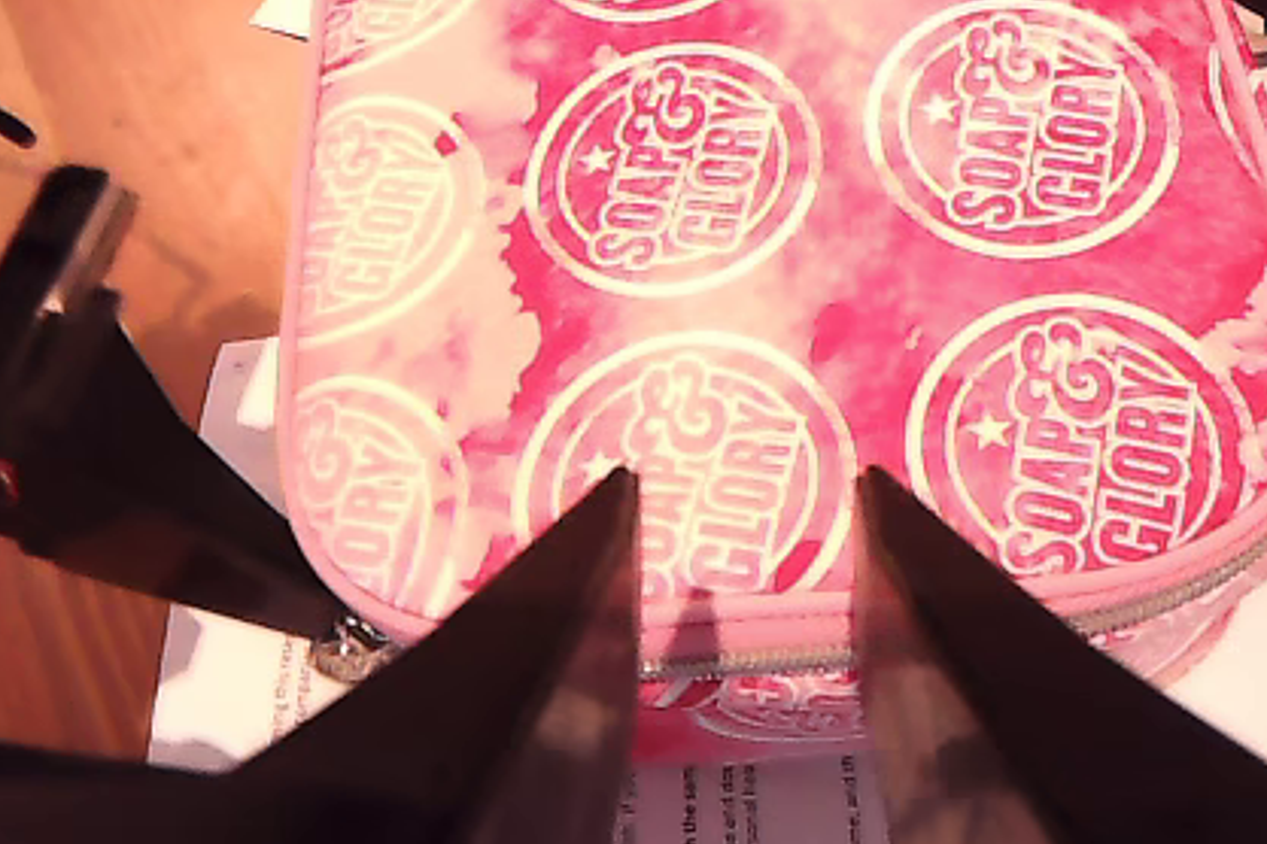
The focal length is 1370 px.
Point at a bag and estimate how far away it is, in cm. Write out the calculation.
Pixel: (788, 116)
Edge pixels: (289, 266), (1246, 82)
Size in pixels = sqrt((1246 - 289)^2 + (266 - 82)^2) = 975 px
True size: about 18.3 cm
Depth = focal length * true size / size in pixels = 1370 * 18.3 / 975 = 25.7 cm
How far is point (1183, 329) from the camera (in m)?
0.231
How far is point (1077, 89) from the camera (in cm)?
25.5
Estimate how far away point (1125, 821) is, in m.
0.068
